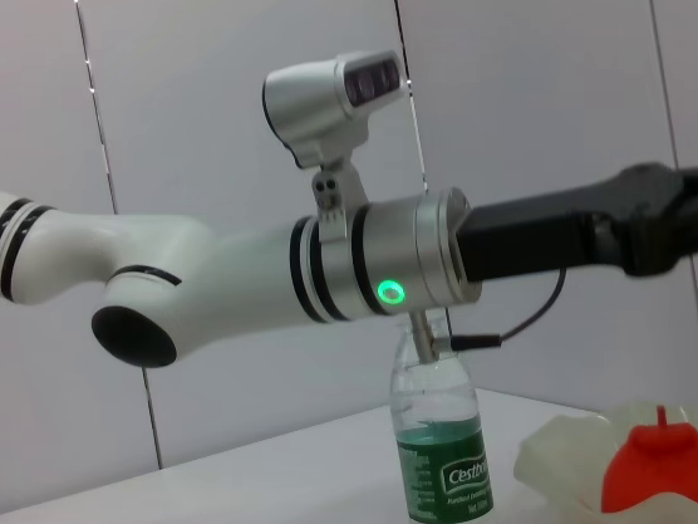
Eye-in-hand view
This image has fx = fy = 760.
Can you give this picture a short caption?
A white robot arm with a camera mounted on it stretches over a white table in front of a pale wall.
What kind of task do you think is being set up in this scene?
It looks like a tabletop handling task with a robot arm reaching over the table, though the exact goal isn't clear.
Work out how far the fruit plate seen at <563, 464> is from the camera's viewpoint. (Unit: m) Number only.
0.550
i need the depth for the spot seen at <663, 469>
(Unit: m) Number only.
0.471
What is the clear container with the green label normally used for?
It is normally used to hold drinking water.
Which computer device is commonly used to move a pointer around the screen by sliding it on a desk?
A mouse
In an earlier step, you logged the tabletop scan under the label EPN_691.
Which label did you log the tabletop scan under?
You logged it under the label EPN_691.
